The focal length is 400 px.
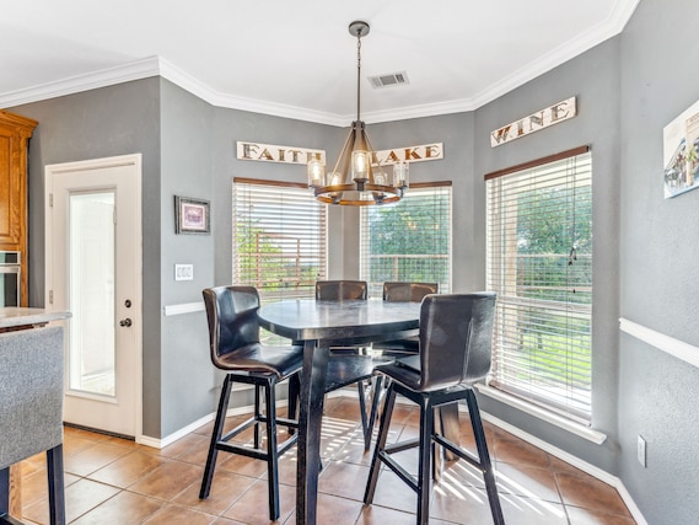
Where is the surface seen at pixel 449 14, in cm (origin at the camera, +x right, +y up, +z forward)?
(57, 142, 225)

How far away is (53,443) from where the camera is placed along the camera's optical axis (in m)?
1.42

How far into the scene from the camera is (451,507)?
208cm

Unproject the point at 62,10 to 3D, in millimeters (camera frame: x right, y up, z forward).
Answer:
(-1605, 1409, 2276)

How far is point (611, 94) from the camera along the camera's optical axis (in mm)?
2278

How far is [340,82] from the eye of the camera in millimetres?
3122

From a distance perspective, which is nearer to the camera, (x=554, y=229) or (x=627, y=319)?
(x=627, y=319)

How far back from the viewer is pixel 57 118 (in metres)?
3.20

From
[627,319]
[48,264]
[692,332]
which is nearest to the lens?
[692,332]

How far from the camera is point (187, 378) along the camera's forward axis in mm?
3071

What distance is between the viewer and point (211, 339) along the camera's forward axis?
2110mm

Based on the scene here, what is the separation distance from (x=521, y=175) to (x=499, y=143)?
13.9 inches

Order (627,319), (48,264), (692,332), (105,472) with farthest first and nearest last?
(48,264) → (105,472) → (627,319) → (692,332)

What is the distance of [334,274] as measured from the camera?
150 inches

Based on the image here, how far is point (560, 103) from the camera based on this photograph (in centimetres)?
257

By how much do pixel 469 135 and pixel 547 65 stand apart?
0.82 meters

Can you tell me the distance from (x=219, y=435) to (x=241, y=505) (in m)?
0.39

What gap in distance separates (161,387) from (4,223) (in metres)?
1.82

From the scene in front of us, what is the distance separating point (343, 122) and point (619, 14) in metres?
2.27

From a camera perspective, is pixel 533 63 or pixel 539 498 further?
pixel 533 63

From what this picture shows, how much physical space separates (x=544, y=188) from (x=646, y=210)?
89cm

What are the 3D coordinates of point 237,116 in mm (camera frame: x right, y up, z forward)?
(-961, 1263, 3458)

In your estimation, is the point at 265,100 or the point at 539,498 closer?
the point at 539,498
